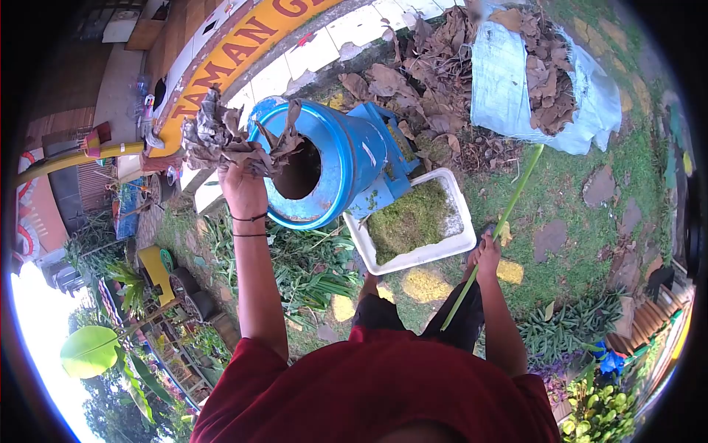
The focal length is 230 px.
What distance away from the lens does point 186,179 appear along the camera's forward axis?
1.697m

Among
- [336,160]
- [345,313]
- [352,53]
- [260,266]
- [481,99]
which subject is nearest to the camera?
[260,266]

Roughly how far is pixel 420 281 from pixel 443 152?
786 mm

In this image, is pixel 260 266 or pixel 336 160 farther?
pixel 336 160

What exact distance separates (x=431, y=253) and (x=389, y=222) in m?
0.287

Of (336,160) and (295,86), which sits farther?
(295,86)

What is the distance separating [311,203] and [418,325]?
1339 mm

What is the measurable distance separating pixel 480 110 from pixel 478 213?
586 millimetres

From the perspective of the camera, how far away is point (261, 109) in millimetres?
908

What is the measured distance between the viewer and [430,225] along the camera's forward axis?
120.5cm

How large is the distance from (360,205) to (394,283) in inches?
31.79

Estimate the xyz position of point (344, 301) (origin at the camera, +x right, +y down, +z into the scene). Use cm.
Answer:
(-9.9, 54.9, 162.9)

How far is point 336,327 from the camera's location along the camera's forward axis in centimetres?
173.0

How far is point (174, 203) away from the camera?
1941 mm

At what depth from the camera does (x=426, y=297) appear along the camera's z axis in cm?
139.0

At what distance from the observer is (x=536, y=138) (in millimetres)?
669

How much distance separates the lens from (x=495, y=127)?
0.773 meters

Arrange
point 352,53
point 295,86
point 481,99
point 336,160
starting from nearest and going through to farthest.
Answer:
point 336,160 → point 481,99 → point 352,53 → point 295,86

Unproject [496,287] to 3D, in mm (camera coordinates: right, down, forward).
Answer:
(331, 142, 456)

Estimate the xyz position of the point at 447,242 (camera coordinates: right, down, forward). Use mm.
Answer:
(491, 80, 1162)

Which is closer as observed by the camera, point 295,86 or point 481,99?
point 481,99

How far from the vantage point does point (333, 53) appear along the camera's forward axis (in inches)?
37.26

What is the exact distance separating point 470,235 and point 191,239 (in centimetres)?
306.3
